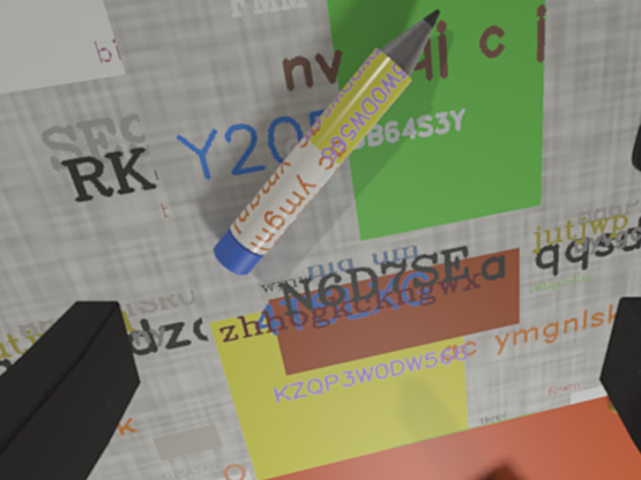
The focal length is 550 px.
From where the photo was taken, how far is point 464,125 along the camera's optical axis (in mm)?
208

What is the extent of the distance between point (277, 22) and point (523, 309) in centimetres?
16.4

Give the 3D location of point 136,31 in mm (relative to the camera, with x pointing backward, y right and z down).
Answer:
(-182, -59, -67)

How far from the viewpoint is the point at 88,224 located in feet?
0.681

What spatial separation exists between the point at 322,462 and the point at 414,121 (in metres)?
0.173

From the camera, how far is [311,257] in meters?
0.224

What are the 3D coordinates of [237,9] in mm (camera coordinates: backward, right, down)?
(-182, -27, -75)

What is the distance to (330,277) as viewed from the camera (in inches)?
9.02

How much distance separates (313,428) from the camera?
0.263 m

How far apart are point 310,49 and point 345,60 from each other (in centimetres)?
1.3

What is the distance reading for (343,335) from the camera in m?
0.242

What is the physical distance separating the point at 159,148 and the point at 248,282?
6.3cm

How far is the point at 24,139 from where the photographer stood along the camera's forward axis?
19.2 centimetres

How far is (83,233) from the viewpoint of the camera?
0.685ft
